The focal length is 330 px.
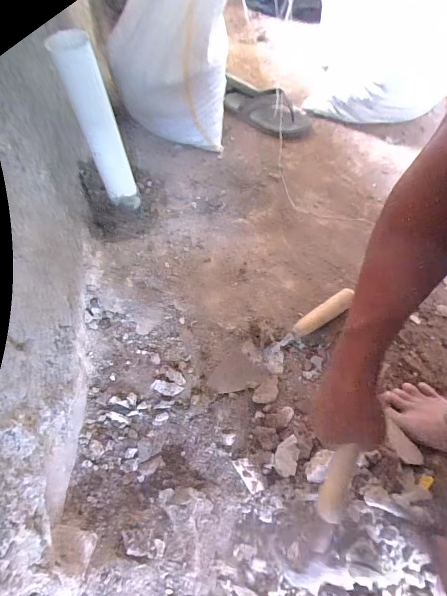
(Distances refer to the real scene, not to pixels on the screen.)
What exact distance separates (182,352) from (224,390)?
9.8 cm

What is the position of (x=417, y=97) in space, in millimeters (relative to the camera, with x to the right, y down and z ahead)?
(508, -526, 876)

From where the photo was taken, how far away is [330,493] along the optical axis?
368mm

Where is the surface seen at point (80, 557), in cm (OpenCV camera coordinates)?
(-16.3, 29.6, 38.0)

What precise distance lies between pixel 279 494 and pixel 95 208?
0.596 meters

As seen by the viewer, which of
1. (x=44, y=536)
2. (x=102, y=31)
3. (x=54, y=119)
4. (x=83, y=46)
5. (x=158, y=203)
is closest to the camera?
(x=44, y=536)

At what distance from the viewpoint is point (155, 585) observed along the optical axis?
0.390 m

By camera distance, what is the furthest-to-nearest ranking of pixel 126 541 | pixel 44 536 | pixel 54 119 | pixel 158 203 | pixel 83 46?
pixel 158 203 > pixel 54 119 > pixel 83 46 > pixel 126 541 > pixel 44 536

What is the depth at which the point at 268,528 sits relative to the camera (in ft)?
1.531

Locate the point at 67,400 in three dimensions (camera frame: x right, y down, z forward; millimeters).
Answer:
(-216, 142, 463)

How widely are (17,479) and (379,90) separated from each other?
1000mm

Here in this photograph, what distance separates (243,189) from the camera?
0.793m

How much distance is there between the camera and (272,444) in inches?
20.05

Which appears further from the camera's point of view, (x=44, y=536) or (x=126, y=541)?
(x=126, y=541)

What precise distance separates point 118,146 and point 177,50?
22.9cm

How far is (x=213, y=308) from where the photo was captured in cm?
63.1

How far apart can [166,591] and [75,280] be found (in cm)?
44.7

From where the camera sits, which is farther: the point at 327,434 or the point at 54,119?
the point at 54,119

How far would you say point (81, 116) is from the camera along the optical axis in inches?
21.21

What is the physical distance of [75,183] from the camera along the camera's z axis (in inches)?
24.25

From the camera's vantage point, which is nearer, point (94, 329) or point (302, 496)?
point (302, 496)

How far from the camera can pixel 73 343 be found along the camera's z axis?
0.510m

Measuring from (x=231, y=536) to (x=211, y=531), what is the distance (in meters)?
0.032
